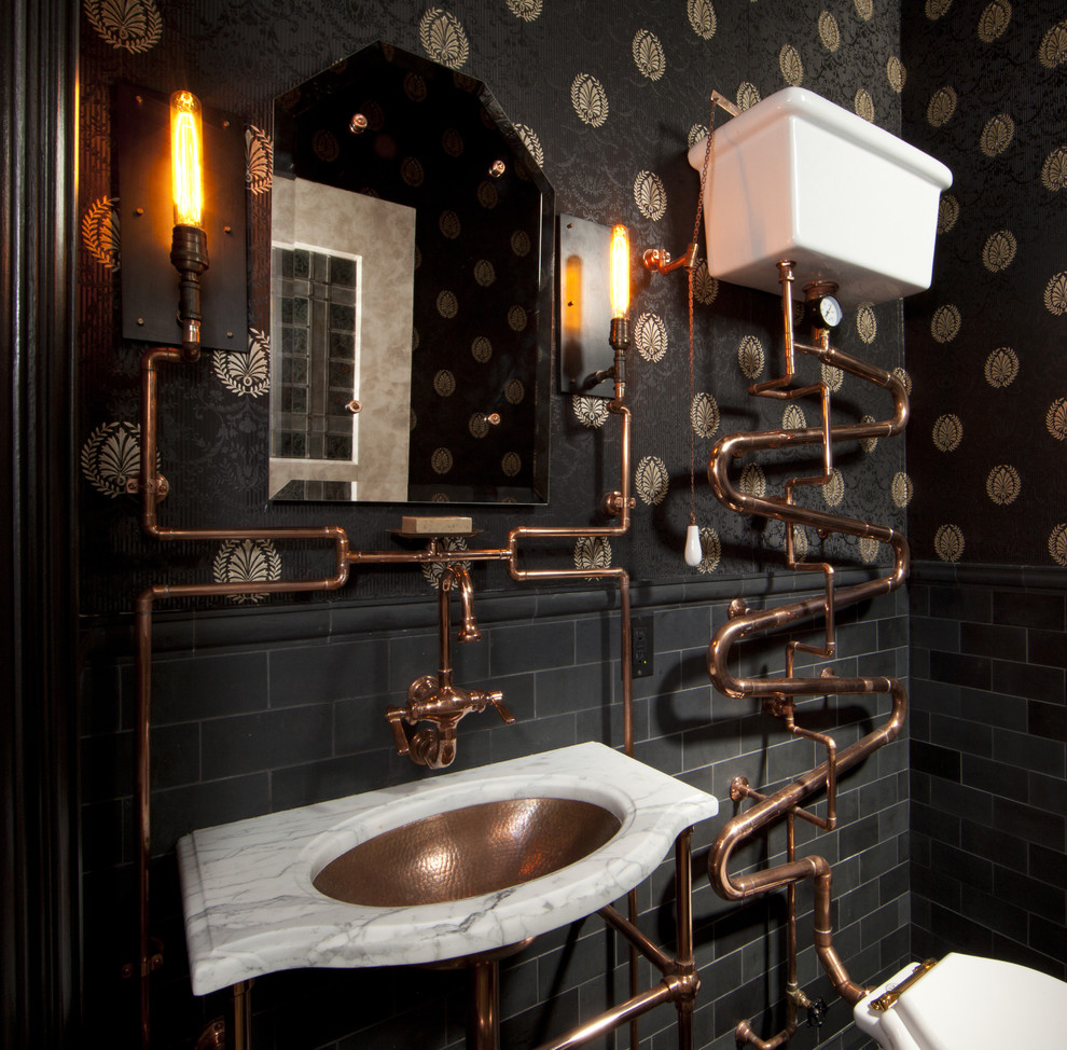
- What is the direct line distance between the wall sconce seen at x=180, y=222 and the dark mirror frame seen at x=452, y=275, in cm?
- 43.4 cm
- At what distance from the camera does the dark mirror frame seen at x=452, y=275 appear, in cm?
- 128.7 cm
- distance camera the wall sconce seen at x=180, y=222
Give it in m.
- 0.979 m
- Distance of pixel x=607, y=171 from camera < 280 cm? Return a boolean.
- true
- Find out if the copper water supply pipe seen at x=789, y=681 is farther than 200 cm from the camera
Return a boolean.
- false
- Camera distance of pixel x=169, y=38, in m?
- 1.067 m
